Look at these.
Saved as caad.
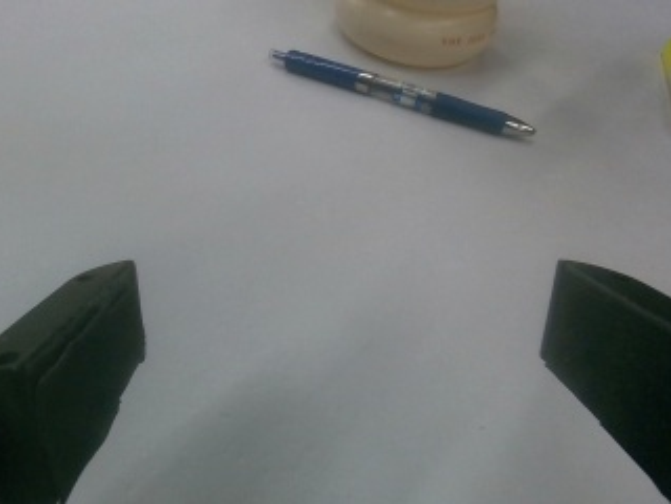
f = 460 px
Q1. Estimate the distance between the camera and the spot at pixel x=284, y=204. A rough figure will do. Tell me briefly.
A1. Somewhere near 8 in.

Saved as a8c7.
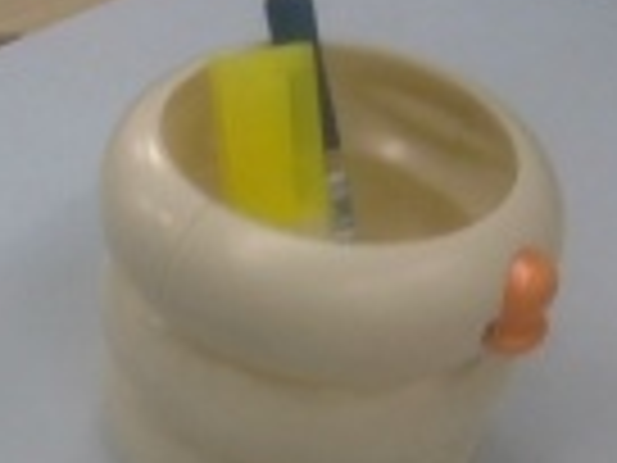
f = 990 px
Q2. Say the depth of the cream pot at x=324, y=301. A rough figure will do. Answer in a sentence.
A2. That's 8 in.

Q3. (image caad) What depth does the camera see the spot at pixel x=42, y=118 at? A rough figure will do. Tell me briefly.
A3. Around 8 in.

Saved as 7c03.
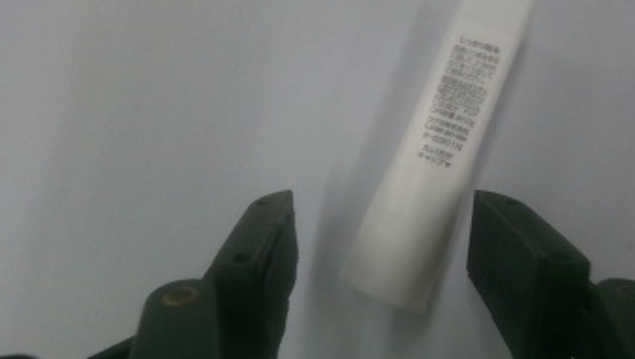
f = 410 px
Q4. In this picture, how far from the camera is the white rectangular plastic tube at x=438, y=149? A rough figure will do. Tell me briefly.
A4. 4 in.

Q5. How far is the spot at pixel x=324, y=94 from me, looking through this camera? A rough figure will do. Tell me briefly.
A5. Roughly 5 in from the viewpoint.

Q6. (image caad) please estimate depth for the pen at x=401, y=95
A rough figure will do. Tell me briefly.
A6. Somewhere near 10 in.

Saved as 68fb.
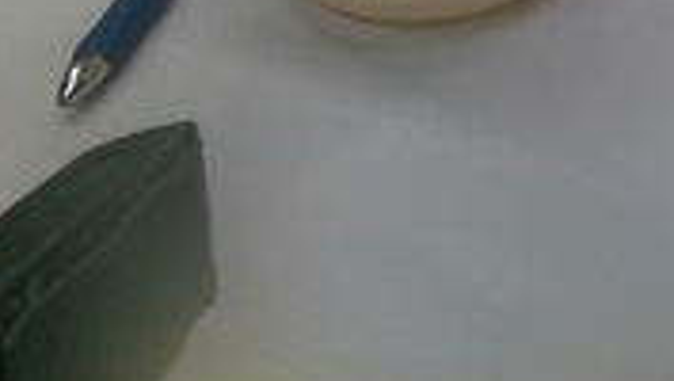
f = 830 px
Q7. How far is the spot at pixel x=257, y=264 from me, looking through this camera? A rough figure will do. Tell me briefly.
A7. Approximately 7 in.

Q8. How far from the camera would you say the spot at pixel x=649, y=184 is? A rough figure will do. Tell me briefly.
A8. Depth: 7 in.

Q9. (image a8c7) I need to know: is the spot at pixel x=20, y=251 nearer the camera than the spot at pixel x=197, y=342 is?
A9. No.

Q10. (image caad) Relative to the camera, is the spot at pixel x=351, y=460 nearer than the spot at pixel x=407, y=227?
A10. Yes.

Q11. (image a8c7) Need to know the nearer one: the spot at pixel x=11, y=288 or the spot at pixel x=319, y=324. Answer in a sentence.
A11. That would be the spot at pixel x=319, y=324.

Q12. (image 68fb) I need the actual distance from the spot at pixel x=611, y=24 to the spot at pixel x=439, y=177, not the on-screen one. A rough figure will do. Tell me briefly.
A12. About 3 in.

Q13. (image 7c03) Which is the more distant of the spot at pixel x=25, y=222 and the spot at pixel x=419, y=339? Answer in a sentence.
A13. That would be the spot at pixel x=25, y=222.

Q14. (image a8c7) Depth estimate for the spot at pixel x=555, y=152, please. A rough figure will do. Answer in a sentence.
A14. It's about 16 in away.

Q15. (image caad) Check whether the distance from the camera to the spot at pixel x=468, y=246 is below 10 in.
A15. Yes.

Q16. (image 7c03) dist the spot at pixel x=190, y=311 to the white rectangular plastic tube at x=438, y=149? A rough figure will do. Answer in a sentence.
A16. It comes to 3 in.

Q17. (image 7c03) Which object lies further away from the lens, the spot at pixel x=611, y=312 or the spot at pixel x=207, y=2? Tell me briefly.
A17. The spot at pixel x=207, y=2, I'd say.

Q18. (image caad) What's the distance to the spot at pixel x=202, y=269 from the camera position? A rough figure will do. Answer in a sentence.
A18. I'd estimate 6 in.

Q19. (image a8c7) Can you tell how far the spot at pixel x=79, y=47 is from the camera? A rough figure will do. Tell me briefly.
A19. 17 in.

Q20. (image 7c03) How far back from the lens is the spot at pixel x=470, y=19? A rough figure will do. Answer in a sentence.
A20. Its depth is about 4 in.

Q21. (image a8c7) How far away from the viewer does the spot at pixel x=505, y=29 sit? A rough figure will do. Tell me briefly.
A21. About 19 in from the camera.

